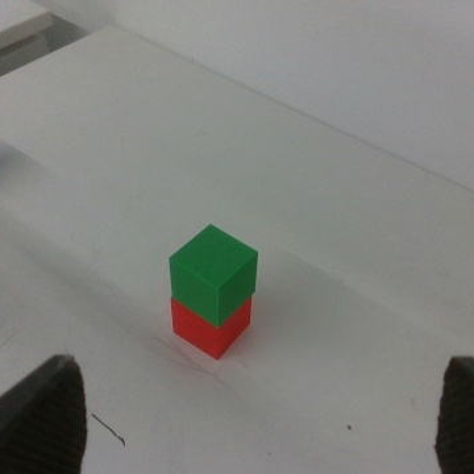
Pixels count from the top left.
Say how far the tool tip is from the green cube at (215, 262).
33.5 centimetres
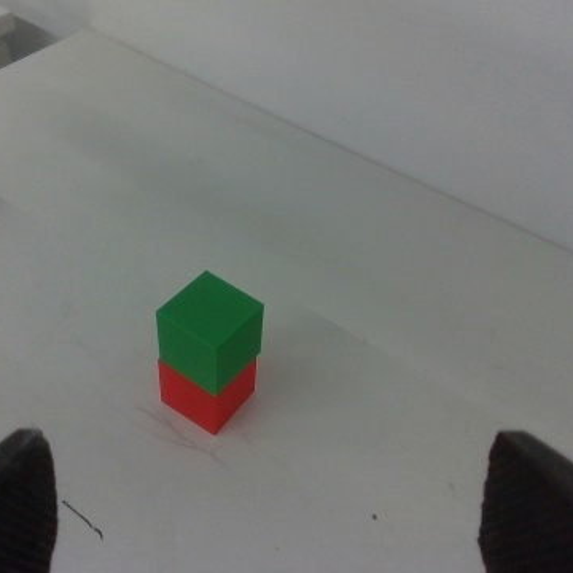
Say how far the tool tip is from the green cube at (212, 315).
33.5 centimetres
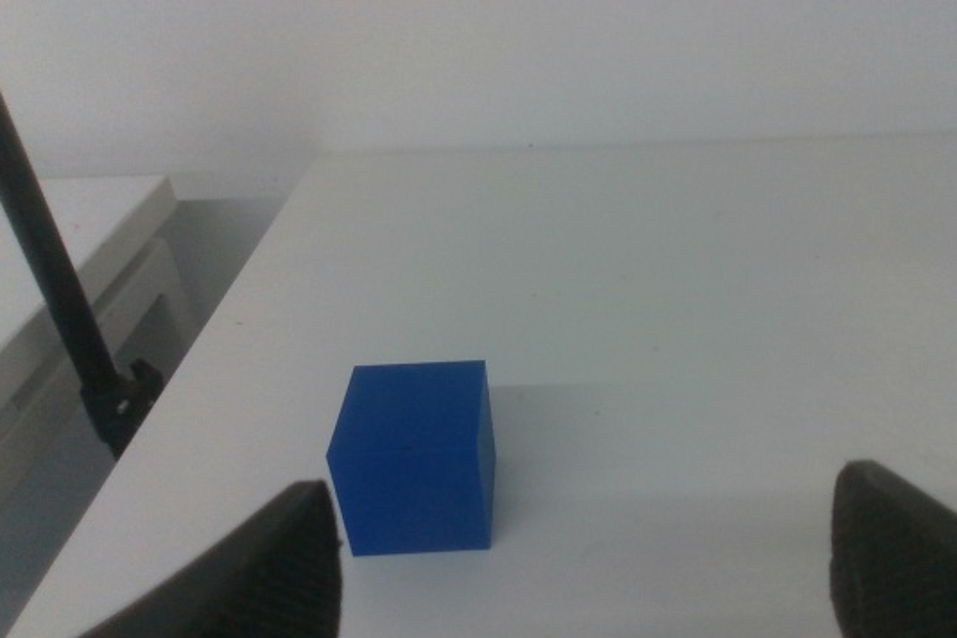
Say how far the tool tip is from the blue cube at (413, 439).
16.2 centimetres
